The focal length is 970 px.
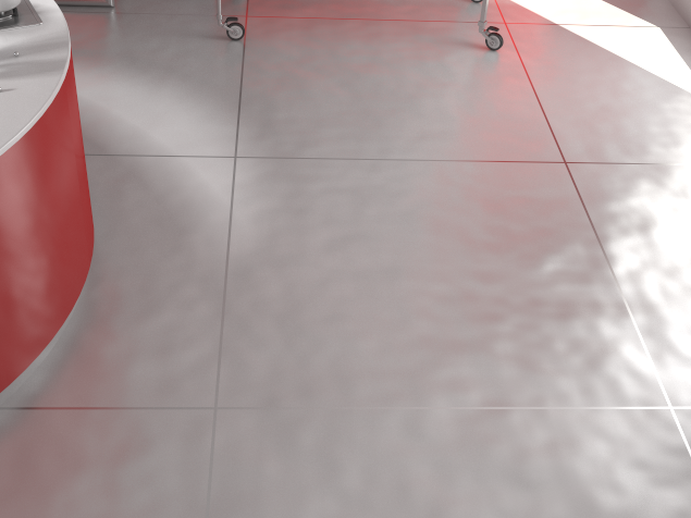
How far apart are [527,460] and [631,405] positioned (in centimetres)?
46

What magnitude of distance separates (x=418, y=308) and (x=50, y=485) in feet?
4.64

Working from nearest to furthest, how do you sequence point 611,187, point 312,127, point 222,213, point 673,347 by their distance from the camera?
point 673,347 → point 222,213 → point 611,187 → point 312,127

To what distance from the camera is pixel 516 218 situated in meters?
4.04

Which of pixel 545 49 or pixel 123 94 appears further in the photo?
pixel 545 49

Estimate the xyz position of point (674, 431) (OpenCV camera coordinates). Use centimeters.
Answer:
(106, 56, 315)

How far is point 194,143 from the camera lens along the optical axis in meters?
4.37

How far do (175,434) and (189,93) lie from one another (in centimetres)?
220

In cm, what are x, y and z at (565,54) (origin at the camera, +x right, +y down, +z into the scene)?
(121, -112, 528)

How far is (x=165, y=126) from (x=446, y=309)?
5.61 feet

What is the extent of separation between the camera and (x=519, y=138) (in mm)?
4547

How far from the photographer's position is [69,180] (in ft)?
10.3

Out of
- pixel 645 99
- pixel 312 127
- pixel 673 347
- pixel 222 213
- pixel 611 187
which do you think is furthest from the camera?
pixel 645 99

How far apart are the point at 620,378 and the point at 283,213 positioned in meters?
1.49

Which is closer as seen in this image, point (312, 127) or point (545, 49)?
point (312, 127)

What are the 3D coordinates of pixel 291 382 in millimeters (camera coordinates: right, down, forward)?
(-181, 410, 3229)

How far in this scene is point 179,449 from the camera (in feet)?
9.78

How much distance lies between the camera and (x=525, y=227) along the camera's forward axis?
3985 millimetres

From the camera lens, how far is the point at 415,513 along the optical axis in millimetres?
2844

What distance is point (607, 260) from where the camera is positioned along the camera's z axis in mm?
3838

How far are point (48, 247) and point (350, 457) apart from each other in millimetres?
1150

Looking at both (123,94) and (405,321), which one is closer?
(405,321)

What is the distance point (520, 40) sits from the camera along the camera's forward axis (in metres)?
5.39
